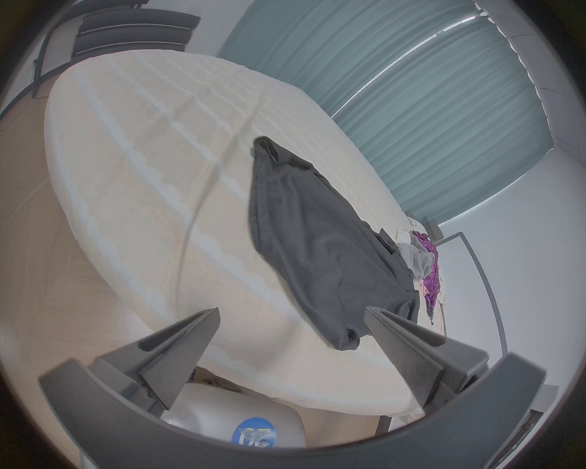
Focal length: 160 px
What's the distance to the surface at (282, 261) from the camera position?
~157 millimeters
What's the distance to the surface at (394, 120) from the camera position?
~1086 millimeters
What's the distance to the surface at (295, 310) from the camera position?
~162 millimeters
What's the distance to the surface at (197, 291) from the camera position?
~113 millimeters
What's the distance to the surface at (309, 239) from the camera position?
~215 millimeters
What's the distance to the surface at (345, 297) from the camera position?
~208 millimeters
